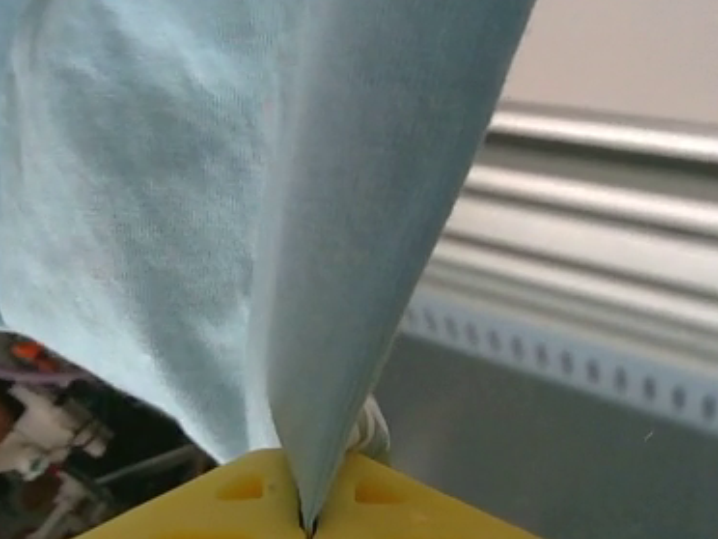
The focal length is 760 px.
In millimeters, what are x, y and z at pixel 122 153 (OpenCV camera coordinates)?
(-45, -22, 142)

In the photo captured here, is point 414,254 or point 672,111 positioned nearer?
point 414,254

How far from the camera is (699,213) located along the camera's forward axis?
0.220 metres

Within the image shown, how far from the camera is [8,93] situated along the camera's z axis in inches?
5.91

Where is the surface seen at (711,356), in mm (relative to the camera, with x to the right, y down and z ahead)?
(120, 29, 270)

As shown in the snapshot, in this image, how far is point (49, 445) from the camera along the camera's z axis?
4.403 ft

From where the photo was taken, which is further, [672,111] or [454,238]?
[454,238]

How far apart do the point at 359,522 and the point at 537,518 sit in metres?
0.467

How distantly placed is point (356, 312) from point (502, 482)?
44.1 centimetres

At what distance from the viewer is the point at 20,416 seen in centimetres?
132.8

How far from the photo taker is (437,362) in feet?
1.318

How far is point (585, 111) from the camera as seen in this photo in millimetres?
210

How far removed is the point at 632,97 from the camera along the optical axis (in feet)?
0.652

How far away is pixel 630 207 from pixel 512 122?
0.144ft

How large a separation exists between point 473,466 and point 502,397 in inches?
4.85

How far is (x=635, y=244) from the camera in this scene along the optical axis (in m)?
0.245

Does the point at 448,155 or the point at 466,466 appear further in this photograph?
the point at 466,466
